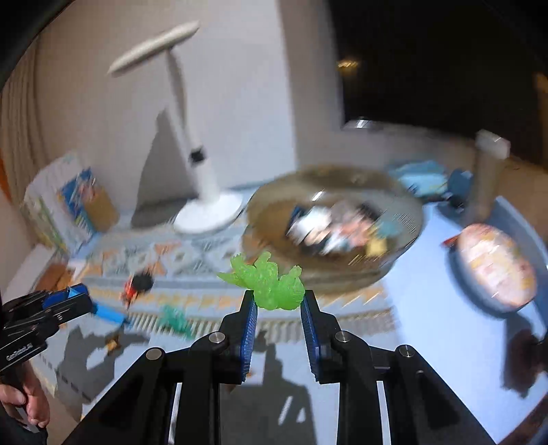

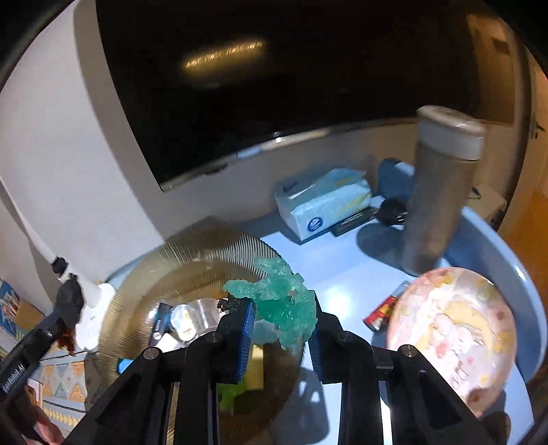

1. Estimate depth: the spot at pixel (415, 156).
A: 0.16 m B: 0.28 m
A
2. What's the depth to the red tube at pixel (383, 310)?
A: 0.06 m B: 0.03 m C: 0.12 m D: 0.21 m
D
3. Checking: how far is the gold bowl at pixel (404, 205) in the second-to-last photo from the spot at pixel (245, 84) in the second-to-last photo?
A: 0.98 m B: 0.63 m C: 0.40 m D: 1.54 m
C
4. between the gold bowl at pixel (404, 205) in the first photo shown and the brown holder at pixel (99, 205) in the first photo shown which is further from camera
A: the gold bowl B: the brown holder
B
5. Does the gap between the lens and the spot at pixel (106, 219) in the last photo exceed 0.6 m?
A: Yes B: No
B
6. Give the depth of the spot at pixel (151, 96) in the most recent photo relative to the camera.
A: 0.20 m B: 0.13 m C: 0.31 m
B
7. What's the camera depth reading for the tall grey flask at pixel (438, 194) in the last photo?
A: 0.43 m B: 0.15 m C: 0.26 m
B
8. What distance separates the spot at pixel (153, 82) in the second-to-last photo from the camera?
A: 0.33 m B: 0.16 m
A
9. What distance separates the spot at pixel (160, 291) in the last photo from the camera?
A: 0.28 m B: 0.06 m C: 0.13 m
A
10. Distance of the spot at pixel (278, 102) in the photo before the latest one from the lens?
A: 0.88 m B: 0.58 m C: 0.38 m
C
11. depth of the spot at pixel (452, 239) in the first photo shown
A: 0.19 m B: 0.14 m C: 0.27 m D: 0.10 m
C
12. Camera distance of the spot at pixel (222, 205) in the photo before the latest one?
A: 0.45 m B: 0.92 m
A
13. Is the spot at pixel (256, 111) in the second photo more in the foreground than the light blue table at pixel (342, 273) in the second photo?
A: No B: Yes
B
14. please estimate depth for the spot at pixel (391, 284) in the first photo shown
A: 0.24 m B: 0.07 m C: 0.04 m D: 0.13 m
A
